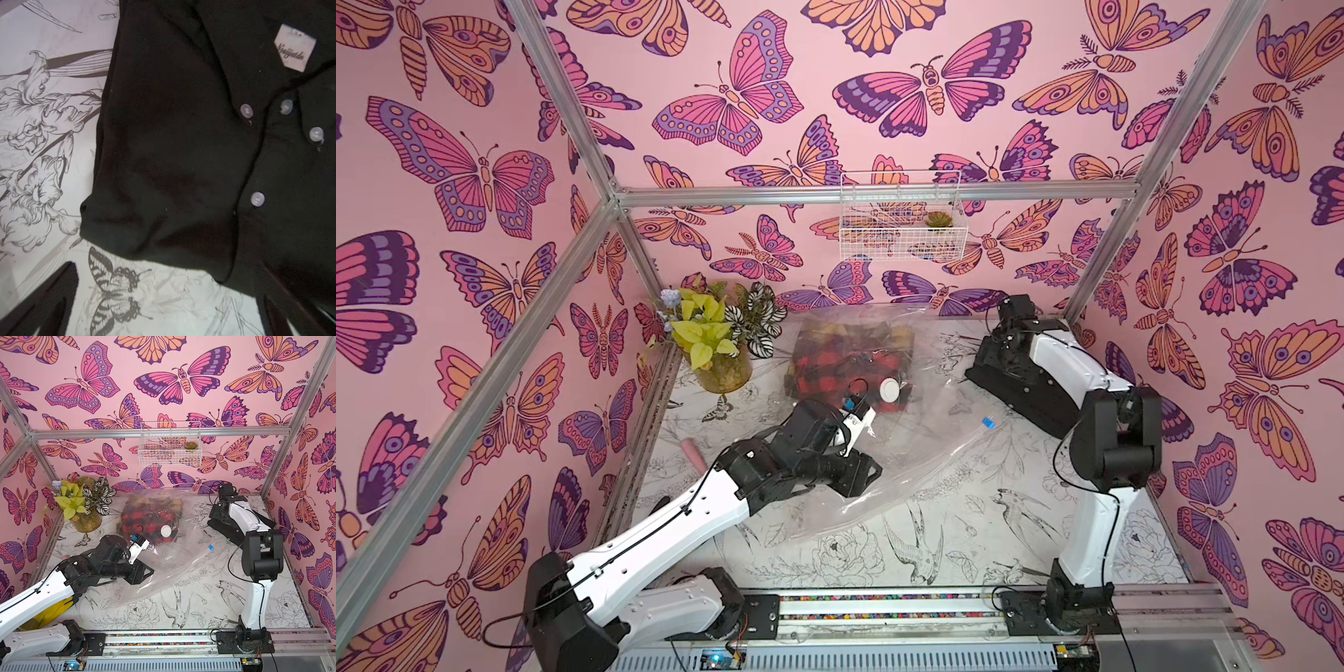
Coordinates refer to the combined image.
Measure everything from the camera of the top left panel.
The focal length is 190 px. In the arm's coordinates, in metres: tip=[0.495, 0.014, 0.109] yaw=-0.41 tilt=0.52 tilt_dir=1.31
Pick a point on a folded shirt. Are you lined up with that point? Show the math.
Folded shirt: pixel (220, 145)
Spot straight below the gripper: (171, 236)
Gap right in the picture ~ 0.042 m
Gap up in the picture ~ 0.069 m
Picture right, in the arm's axes = (cos(yaw), sin(yaw)) = (cos(-0.41), sin(-0.41)) = (0.917, -0.399)
Picture up, in the arm's axes = (-sin(yaw), cos(yaw)) = (0.399, 0.917)
Move = gap right * picture right + gap up * picture up = 0.042 * (0.917, -0.399) + 0.069 * (0.399, 0.917) = (0.066, 0.047) m
New position = tip + move = (0.495, 0.014) + (0.066, 0.047) = (0.561, 0.061) m
Length of the move = sqrt(0.066**2 + 0.047**2) = 0.081 m
Lined up (within 0.02 m)? 0.081 >= 0.02, so no
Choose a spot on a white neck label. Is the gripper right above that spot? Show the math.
White neck label: pixel (294, 47)
Spot straight below the gripper: (171, 236)
Gap right in the picture ~ 0.104 m
Gap up in the picture ~ 0.149 m
Picture right, in the arm's axes = (cos(yaw), sin(yaw)) = (cos(-0.41), sin(-0.41)) = (0.917, -0.399)
Picture up, in the arm's axes = (-sin(yaw), cos(yaw)) = (0.399, 0.917)
Move = gap right * picture right + gap up * picture up = 0.104 * (0.917, -0.399) + 0.149 * (0.399, 0.917) = (0.155, 0.095) m
New position = tip + move = (0.495, 0.014) + (0.155, 0.095) = (0.650, 0.109) m
Length of the move = sqrt(0.155**2 + 0.095**2) = 0.182 m
Lined up (within 0.02 m)? 0.182 >= 0.02, so no
